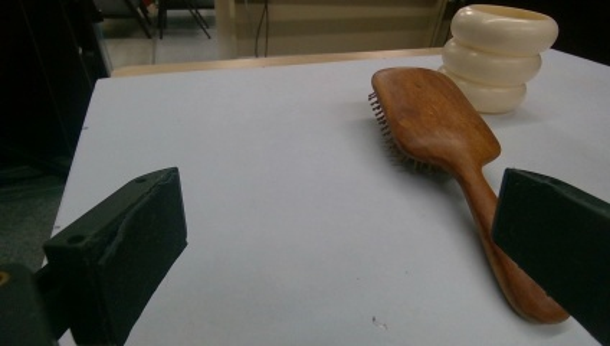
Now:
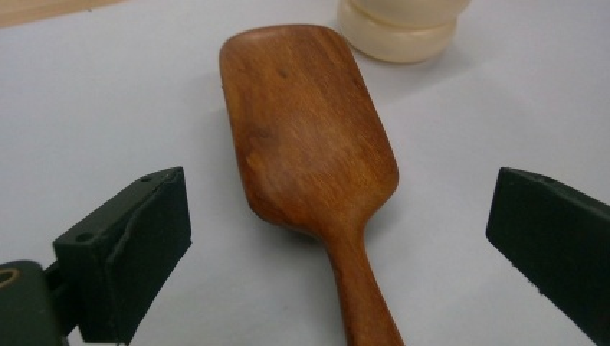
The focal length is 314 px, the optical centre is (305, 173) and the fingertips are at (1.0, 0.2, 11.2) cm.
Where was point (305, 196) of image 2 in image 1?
[441, 141]
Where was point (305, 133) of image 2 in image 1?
[437, 112]
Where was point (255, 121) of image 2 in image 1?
[403, 105]
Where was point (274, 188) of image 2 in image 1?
[419, 135]
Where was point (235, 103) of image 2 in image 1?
[387, 97]
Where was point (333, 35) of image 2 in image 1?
[445, 75]
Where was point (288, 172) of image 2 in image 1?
[428, 128]
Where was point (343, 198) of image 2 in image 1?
[467, 145]
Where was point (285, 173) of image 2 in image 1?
[427, 129]
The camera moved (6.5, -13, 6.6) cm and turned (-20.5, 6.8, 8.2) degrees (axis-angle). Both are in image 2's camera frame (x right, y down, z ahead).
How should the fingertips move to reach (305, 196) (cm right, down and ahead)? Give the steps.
Same point in image 1: (441, 141)
Lens distortion: small
Corrected for the turn = (441, 141) rotated by (20.5, -6.8, -8.2) degrees = (397, 3)
Parallax in y = 3 − 196 = -193 px
Pixels from centre = 3 − 173 = -170 px
Depth = (focal length × move down − pixels from centre × move ahead) ÷ parallax = (314 × (-13) − (-170) × 6.6) ÷ (-193) = (-4082 − (-1122)) ÷ (-193) = -2960 ÷ (-193) = 15.3 cm
Right of the camera = (x − centre x) × depth ÷ focal length = (305 − 305) × 15.3 ÷ 314 = 0.0 cm
Down from the camera = (y − centre y) × depth ÷ focal length = (196 − 173) × 15.3 ÷ 314 = 1.1 cm
Offset = (right, down, depth) − fingertips = (0.0, 1.1, 15.3) − (1.0, 0.2, 11.2) = (-1.0, 0.9, 4.1) cm
Between the fingers? no
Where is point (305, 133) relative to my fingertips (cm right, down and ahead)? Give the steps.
Same point in image 1: (437, 112)
Lens distortion: small
Corrected for the turn = (437, 112) rotated by (20.5, -6.8, -8.2) degrees = (392, -32)
Parallax in y = -32 − 133 = -165 px
Pixels from centre = -32 − 173 = -205 px
Depth = (focal length × move down − pixels from centre × move ahead) ÷ parallax = (314 × (-13) − (-205) × 6.6) ÷ (-165) = (-4082 − (-1353)) ÷ (-165) = -2729 ÷ (-165) = 16.5 cm
Right of the camera = (x − centre x) × depth ÷ focal length = (305 − 305) × 16.5 ÷ 314 = 0.0 cm
Down from the camera = (y − centre y) × depth ÷ focal length = (133 − 173) × 16.5 ÷ 314 = -2.1 cm
Offset = (right, down, depth) − fingertips = (0.0, -2.1, 16.5) − (1.0, 0.2, 11.2) = (-1.0, -2.3, 5.3) cm
Between the fingers? no
